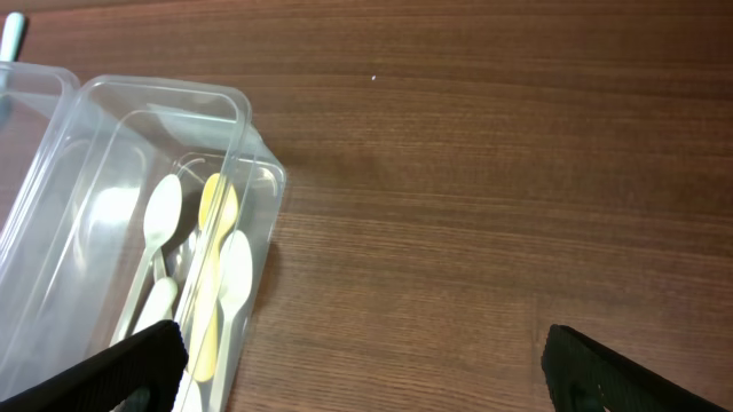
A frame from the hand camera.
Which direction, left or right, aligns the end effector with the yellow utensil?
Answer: left
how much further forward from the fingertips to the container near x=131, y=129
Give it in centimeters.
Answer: 21.6 centimeters
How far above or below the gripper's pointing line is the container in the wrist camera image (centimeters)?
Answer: 0.4 centimeters up
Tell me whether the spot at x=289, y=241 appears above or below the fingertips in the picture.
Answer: above
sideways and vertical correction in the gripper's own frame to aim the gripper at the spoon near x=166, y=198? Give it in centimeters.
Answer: 16.2 centimeters left, 5.0 centimeters down
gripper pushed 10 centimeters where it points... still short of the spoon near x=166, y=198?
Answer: yes
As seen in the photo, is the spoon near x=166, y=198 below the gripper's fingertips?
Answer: no
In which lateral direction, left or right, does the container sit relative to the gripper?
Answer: left
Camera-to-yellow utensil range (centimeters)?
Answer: 27.8 centimeters
